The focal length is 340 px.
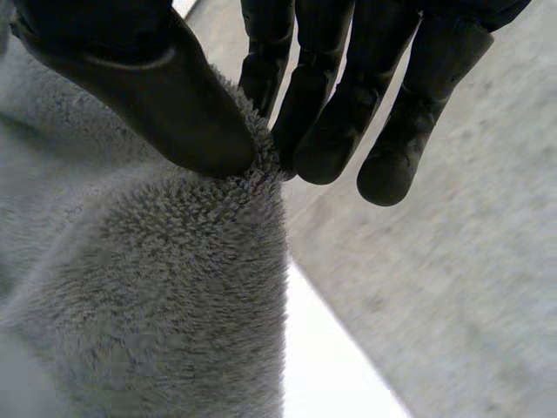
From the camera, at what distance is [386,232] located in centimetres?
56.5

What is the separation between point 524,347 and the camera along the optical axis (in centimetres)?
46.0

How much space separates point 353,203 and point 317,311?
0.635 feet

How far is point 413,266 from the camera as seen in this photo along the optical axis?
0.539m

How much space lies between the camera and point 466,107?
52.1cm

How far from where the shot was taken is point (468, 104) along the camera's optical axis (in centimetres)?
52.1

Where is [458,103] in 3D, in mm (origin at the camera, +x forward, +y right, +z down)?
(529, 284, -160)

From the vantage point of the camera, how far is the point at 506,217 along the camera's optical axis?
0.483 meters

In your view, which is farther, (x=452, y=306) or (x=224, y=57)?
(x=224, y=57)

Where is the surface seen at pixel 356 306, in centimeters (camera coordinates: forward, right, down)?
(57.8, 13.7, 17.0)

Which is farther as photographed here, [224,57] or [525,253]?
[224,57]

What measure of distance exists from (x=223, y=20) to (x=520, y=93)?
24.58 inches

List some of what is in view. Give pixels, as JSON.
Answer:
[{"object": "towel", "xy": [157, 295]}]

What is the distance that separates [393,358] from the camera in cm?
54.0

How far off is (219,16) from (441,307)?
76.6 centimetres

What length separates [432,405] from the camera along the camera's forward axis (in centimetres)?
50.7

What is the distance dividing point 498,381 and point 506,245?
190 millimetres

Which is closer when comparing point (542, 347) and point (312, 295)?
point (542, 347)
